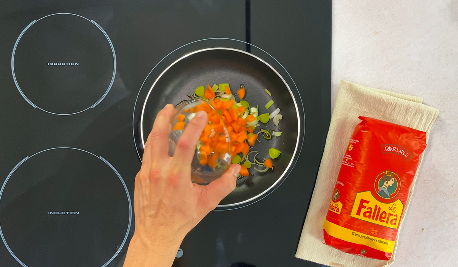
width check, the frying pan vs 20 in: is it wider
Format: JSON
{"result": false}
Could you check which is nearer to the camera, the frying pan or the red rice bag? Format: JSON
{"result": "red rice bag"}
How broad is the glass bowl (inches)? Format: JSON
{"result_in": 4.1}
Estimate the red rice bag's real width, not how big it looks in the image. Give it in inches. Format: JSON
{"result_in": 3.5}
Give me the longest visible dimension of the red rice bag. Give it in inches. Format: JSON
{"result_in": 6.6}
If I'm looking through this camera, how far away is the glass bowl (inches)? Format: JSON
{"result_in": 16.2}
